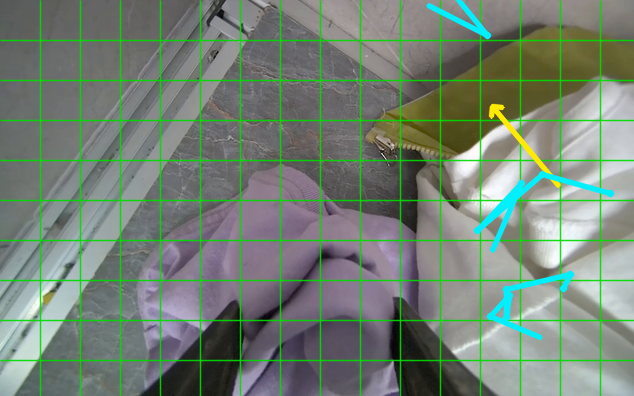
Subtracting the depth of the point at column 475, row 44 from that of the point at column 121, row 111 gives 0.029 meters.
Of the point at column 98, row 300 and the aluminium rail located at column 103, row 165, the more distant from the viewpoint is the aluminium rail located at column 103, row 165.
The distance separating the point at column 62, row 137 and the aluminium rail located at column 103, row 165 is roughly 0.030 meters.
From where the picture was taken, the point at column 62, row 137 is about 0.171 meters away.
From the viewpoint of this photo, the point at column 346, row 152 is 0.182 meters away.
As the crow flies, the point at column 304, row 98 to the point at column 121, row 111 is 0.168 meters.
